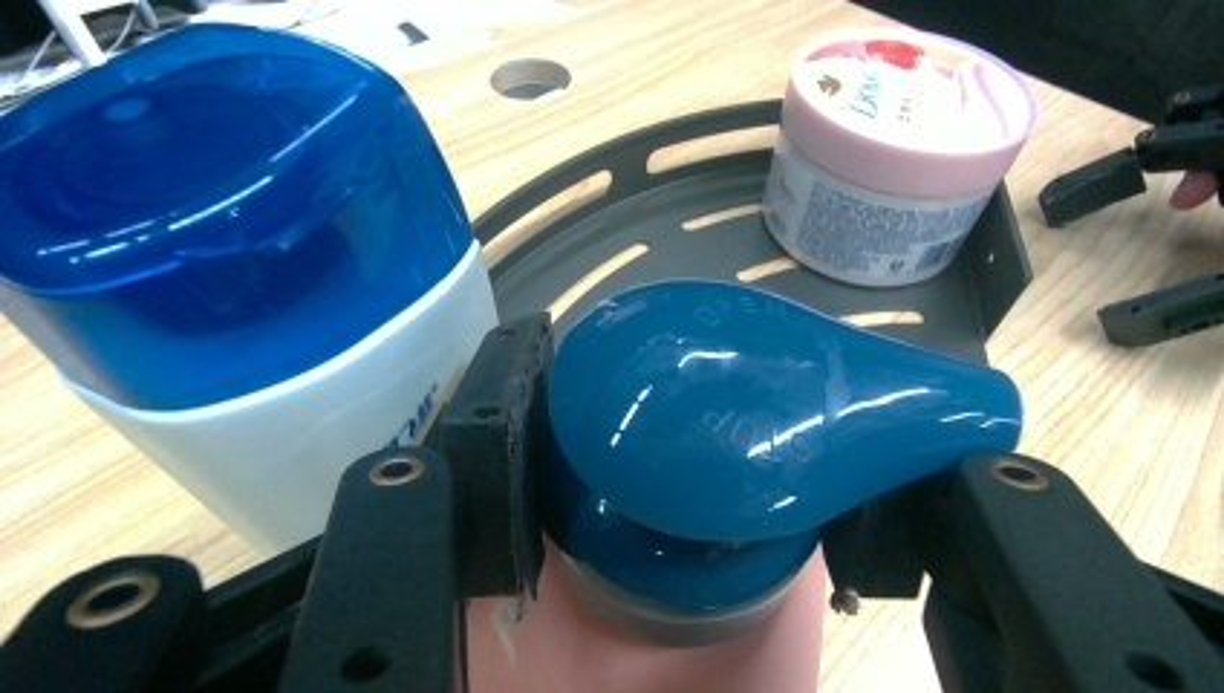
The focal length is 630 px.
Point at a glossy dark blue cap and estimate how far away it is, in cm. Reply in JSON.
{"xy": [235, 220], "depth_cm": 5.7}
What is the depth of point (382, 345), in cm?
7.7
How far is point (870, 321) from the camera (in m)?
0.265
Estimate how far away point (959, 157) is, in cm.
22.4
